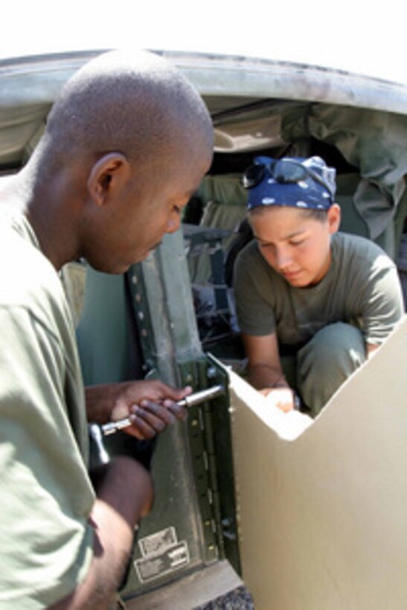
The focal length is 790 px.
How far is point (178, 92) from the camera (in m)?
1.080
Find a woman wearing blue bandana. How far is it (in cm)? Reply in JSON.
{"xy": [308, 286], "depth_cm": 164.0}
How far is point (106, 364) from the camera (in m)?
1.616
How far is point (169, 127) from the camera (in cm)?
106.8
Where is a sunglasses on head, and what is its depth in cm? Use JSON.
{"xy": [282, 173], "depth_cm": 152.3}
